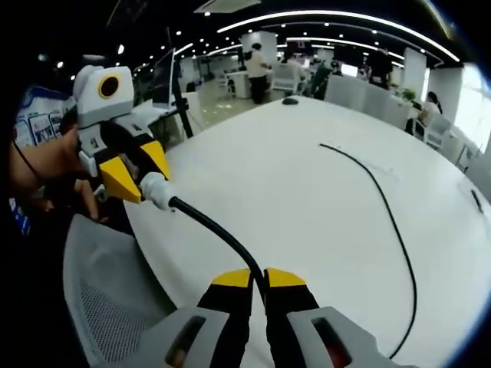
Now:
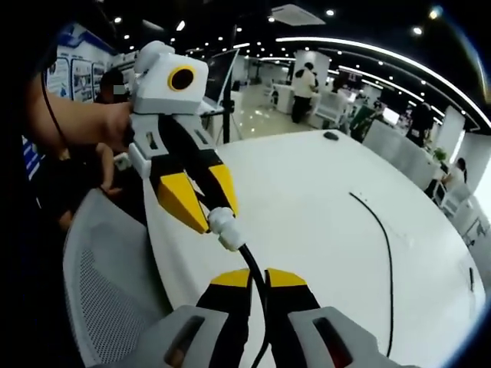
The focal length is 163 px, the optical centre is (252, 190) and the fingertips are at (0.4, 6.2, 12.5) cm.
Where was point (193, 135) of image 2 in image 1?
[129, 128]
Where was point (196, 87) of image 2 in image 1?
[123, 88]
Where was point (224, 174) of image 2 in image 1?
[155, 148]
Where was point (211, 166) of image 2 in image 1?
[142, 145]
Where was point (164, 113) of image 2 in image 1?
[104, 120]
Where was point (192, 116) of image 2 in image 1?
[130, 115]
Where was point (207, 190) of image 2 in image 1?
[140, 165]
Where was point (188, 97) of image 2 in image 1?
[119, 100]
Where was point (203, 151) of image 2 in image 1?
[137, 137]
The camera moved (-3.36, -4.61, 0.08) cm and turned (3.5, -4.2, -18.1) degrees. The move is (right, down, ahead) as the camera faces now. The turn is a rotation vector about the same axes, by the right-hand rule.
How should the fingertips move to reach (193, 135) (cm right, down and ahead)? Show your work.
In image 1: (129, 128)
Lens distortion: too large to triangulate
Depth ≈ 14.2 cm
Right of the camera ≈ -5.7 cm
Down from the camera ≈ -5.3 cm
Offset = (right, down, depth) − fingertips = (-5.7, -5.3, 14.2) − (0.4, 6.2, 12.5) = (-6.1, -11.5, 1.7) cm
If I closed now, would that point be between the fingertips? no
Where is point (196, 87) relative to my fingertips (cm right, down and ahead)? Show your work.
In image 1: (123, 88)
Lens distortion: too large to triangulate
Depth ≈ 13.1 cm
Right of the camera ≈ -5.7 cm
Down from the camera ≈ -10.4 cm
Offset = (right, down, depth) − fingertips = (-5.7, -10.4, 13.1) − (0.4, 6.2, 12.5) = (-6.1, -16.6, 0.6) cm
If I closed now, would that point be between the fingertips? no
